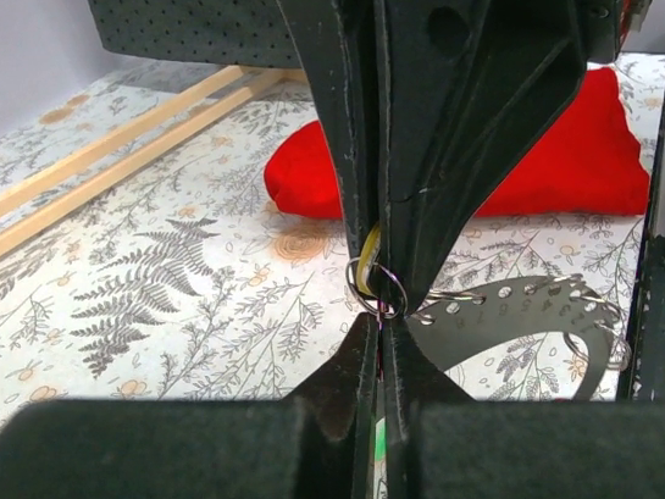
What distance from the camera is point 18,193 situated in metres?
0.46

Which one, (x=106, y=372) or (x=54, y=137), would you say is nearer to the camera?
(x=106, y=372)

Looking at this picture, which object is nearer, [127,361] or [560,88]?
[560,88]

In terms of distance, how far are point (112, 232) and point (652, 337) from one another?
41.8cm

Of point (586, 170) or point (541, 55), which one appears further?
point (586, 170)

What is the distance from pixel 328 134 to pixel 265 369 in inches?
9.21

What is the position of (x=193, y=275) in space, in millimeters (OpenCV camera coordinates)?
(-102, 19, 404)

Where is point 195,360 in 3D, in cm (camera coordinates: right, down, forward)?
(-8.5, 7.0, 34.1)

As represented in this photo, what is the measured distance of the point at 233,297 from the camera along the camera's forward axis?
377mm

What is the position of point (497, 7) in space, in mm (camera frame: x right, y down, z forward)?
(35, -52, 108)

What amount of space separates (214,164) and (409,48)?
45.2 cm

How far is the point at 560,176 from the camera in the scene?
0.35 m

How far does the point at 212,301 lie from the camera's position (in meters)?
0.38

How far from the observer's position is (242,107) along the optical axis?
0.60m

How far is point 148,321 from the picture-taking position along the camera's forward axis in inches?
14.84

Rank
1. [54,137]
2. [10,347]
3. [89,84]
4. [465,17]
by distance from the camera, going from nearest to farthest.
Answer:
[465,17] < [10,347] < [54,137] < [89,84]

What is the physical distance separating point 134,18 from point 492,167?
2.008ft

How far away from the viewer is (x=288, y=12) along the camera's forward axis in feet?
0.33

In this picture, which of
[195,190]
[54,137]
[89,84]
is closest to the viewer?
[195,190]

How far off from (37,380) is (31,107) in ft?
1.57

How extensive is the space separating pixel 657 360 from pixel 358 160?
0.24 metres

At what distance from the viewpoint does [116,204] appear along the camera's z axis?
501 mm

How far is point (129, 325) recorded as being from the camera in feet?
1.24
